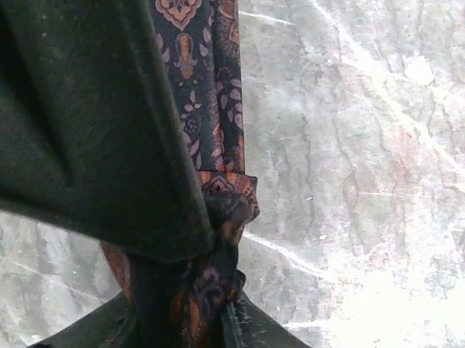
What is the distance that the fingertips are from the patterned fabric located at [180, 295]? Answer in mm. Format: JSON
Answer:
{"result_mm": 42}
